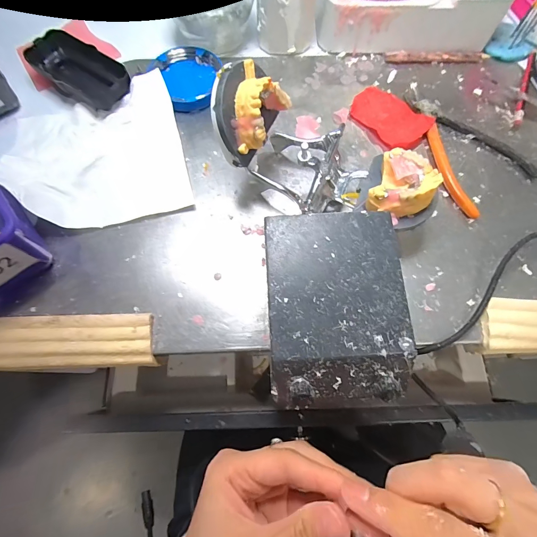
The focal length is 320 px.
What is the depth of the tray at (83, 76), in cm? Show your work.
Opposite edges: (31, 42), (122, 99)
Physical span ≈ 11.3 cm
Span in pixels = √((122 - 31)² + (99 - 42)²) = 107 px
Depth = focal length × physical span / span in pixels = 320 × 11.3 / 107 = 33.8 cm
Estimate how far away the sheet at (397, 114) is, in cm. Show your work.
Opposite edges: (352, 99), (421, 140)
Physical span ≈ 8.3 cm
Span in pixels = √((421 - 352)² + (140 - 99)²) = 80 px
Depth = focal length × physical span / span in pixels = 320 × 8.3 / 80 = 33.2 cm
